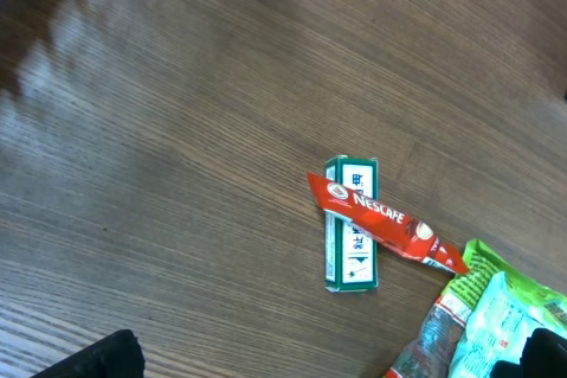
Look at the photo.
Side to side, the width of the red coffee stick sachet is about 0.03 m.
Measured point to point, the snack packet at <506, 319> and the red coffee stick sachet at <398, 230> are 0.12 m apart.
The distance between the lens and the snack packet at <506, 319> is 0.31 m.
